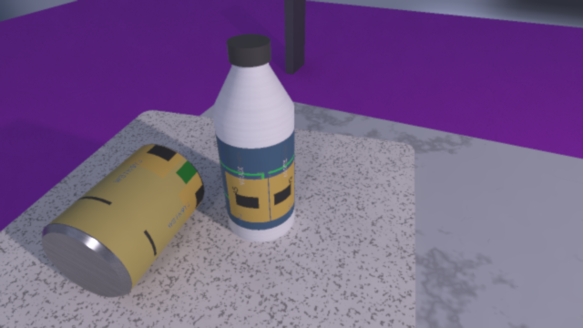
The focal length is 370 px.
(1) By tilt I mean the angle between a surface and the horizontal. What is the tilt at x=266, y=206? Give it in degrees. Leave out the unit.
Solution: 90
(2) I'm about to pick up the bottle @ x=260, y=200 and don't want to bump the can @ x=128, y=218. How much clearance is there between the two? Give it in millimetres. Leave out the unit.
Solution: 19
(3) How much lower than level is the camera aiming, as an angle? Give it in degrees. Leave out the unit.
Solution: 37
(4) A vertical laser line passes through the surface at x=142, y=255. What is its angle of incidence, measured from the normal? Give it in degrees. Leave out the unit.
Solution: 86
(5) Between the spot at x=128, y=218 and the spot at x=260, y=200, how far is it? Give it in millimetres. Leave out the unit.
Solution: 98
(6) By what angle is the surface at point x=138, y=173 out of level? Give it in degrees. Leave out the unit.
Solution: 12
